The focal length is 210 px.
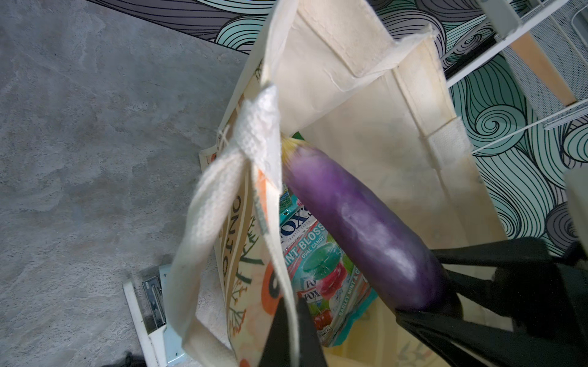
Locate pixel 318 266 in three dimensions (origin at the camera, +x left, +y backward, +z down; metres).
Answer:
(-0.035, -0.251, 0.090)

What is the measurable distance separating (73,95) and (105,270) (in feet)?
0.79

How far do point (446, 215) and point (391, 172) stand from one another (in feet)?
0.23

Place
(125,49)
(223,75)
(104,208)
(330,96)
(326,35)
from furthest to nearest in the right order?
(223,75) → (125,49) → (104,208) → (330,96) → (326,35)

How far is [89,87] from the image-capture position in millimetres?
308

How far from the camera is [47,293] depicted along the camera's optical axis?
22.0 centimetres

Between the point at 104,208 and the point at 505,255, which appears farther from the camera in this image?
the point at 104,208

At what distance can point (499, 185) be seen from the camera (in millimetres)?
639

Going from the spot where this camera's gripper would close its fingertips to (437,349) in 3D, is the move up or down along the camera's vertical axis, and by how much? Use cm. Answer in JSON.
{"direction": "down", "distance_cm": 5.2}

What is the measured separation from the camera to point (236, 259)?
0.454ft

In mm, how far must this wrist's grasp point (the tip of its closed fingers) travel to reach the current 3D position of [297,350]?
30

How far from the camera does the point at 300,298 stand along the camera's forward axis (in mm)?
89

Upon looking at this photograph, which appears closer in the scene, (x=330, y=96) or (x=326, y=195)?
(x=326, y=195)

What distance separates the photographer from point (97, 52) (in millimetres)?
331

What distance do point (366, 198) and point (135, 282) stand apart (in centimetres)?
28.9

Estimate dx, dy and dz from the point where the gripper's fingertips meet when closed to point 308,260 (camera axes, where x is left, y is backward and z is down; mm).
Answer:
(-24, -159, 33)

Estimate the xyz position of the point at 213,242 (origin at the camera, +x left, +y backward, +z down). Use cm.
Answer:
(3.6, -9.7, 2.4)

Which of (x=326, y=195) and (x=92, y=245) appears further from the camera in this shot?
(x=92, y=245)

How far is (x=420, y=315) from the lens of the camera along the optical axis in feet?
0.44

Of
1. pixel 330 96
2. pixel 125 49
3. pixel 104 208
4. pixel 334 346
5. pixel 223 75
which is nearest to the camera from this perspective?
pixel 330 96

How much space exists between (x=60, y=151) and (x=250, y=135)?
343 millimetres

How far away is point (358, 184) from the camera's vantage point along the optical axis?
0.475ft

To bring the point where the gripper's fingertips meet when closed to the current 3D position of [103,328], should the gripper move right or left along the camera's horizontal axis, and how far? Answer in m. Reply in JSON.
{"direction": "left", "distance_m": 0.208}

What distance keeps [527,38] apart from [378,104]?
0.394 ft

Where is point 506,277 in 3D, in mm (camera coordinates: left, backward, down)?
(-154, -146, 59)

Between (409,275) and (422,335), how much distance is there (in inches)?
1.68

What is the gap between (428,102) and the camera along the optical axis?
0.624ft
